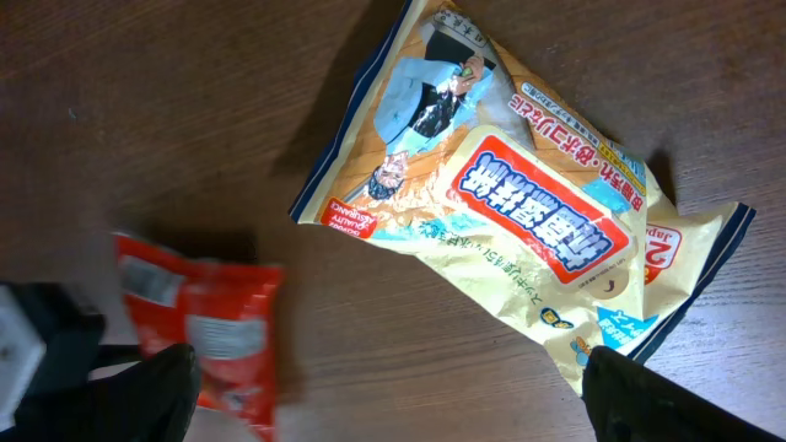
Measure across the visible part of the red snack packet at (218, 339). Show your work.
True size ≈ 8.8 cm
Edge pixels: (137, 335), (271, 342)
Apparent size = √((271 − 137)² + (342 − 335)²) = 134 px
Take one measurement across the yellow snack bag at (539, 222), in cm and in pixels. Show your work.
True size ≈ 19.8 cm
Edge pixels: (352, 97), (681, 318)
Apparent size = √((681 − 352)² + (318 − 97)²) = 396 px
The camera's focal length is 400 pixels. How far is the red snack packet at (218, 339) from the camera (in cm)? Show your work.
Distance = focal length × true size / apparent size = 400 × 8.8 / 134 = 26.3 cm
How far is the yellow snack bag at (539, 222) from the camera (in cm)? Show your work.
Distance = focal length × true size / apparent size = 400 × 19.8 / 396 = 20.0 cm
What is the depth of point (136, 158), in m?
0.257
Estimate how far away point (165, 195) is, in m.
0.263
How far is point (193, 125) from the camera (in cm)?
24.5
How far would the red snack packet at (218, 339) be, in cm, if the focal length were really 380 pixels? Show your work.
Distance = focal length × true size / apparent size = 380 × 8.8 / 134 = 25.0 cm
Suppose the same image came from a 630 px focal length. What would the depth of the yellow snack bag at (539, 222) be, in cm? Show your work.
Distance = focal length × true size / apparent size = 630 × 19.8 / 396 = 31.5 cm
